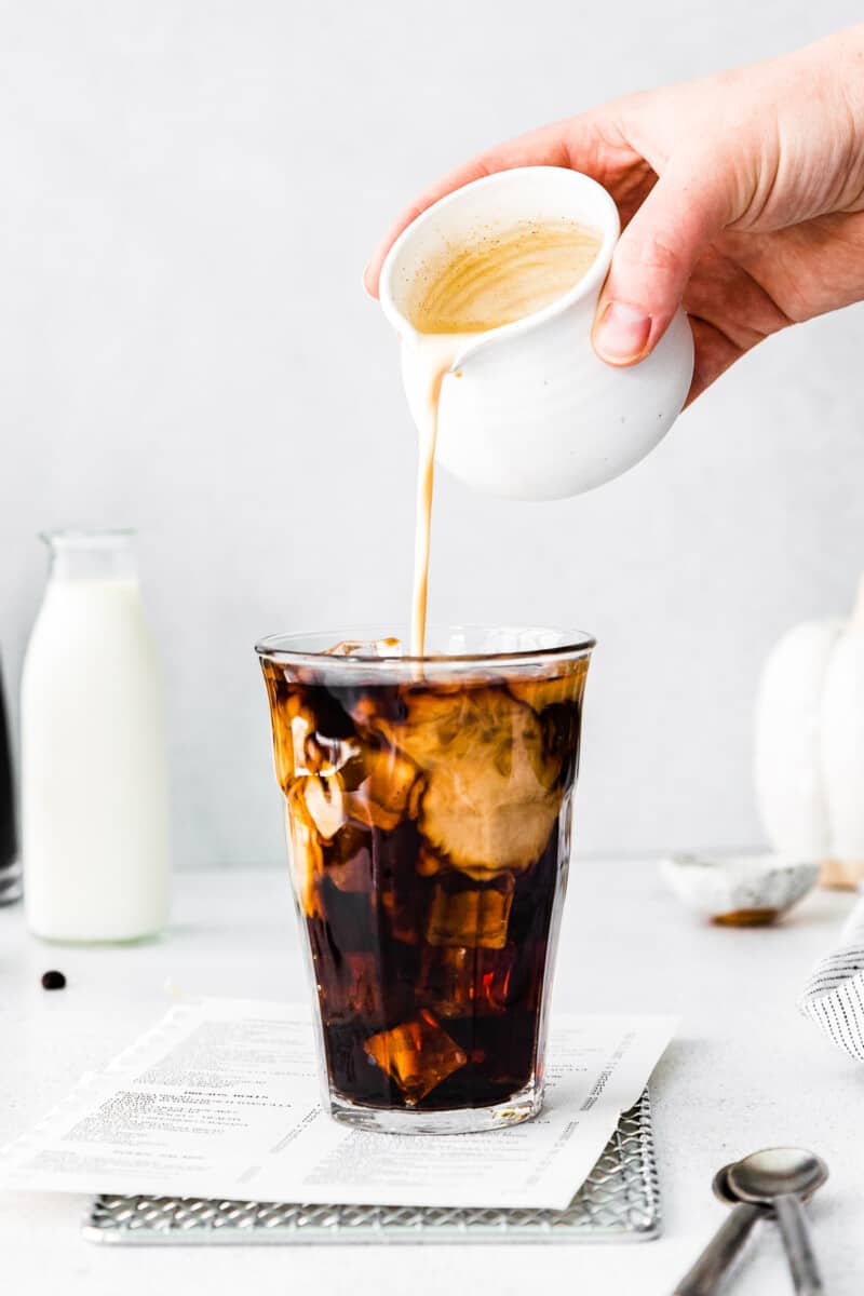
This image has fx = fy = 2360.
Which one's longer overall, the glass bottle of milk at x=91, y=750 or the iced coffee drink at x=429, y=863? glass bottle of milk
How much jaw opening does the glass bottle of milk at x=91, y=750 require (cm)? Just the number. 5
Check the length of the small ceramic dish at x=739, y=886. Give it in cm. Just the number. 5
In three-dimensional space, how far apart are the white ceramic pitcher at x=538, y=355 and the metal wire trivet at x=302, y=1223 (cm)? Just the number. 23
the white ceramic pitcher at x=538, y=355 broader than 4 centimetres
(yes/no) yes
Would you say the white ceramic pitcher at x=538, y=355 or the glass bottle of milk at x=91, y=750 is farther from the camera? glass bottle of milk
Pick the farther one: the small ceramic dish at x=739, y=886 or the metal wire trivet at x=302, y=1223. small ceramic dish
